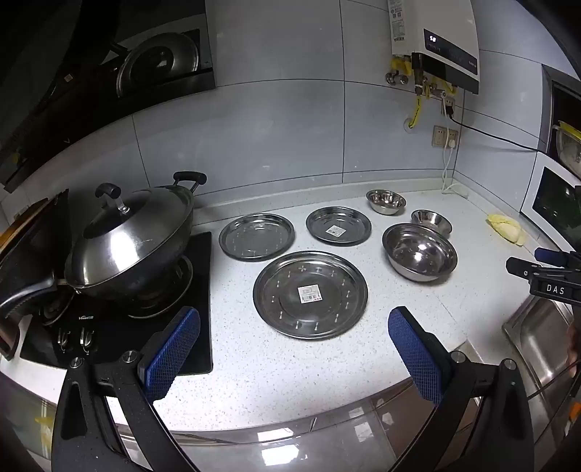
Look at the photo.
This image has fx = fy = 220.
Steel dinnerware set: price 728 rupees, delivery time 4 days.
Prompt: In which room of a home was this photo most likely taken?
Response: Kitchen

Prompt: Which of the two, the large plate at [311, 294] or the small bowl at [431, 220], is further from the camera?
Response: the small bowl

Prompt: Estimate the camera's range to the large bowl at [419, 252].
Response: roughly 48.3 cm

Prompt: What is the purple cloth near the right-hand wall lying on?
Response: The cloth is yellow, not purple; it's on the countertop

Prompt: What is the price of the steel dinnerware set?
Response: The steel dinnerware set costs 728 rupees.

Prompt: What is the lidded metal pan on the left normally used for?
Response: Cooking food

